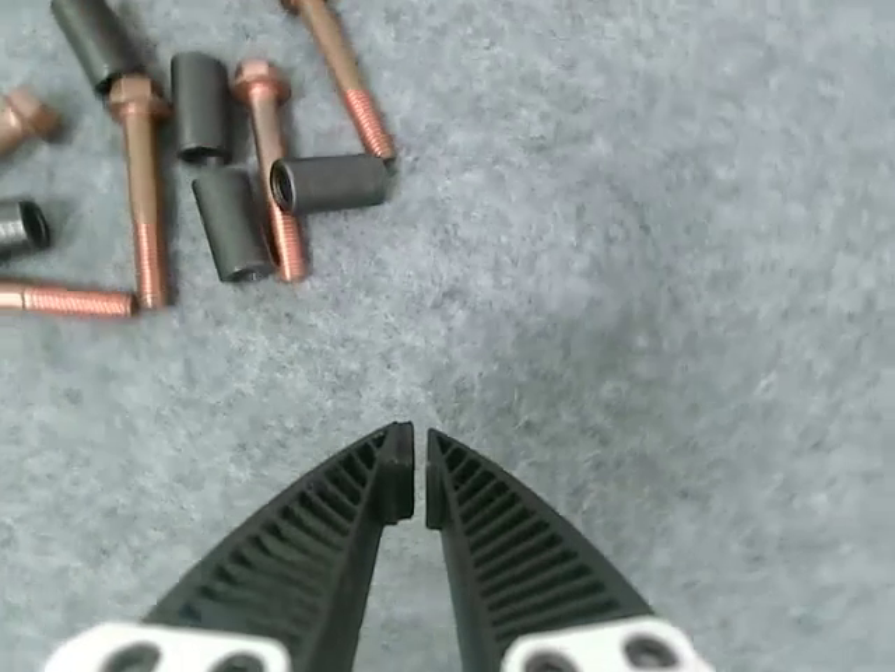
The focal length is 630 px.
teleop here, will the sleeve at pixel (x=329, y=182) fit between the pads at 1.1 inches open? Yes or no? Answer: yes
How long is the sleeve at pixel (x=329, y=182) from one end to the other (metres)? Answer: approximately 0.039 metres
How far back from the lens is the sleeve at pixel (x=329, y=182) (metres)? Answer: approximately 0.203 metres
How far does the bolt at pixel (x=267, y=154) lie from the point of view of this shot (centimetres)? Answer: approximately 21.3 centimetres
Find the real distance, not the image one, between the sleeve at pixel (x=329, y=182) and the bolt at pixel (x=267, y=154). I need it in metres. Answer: approximately 0.027 metres
